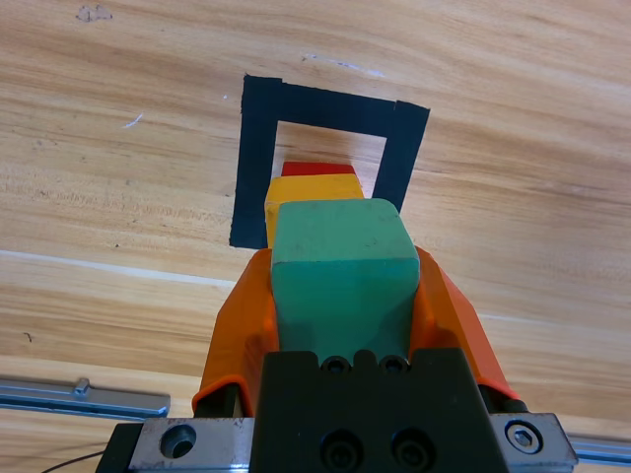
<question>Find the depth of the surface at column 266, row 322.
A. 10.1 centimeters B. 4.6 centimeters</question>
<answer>A. 10.1 centimeters</answer>
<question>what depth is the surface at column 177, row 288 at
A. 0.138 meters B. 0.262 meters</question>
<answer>B. 0.262 meters</answer>
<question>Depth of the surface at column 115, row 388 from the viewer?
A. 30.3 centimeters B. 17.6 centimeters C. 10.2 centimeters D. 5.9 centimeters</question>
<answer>A. 30.3 centimeters</answer>
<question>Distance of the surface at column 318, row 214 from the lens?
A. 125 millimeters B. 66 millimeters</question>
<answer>A. 125 millimeters</answer>
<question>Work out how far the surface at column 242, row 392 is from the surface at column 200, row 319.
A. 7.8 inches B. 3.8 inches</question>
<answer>A. 7.8 inches</answer>
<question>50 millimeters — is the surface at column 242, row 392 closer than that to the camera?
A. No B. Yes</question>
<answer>A. No</answer>
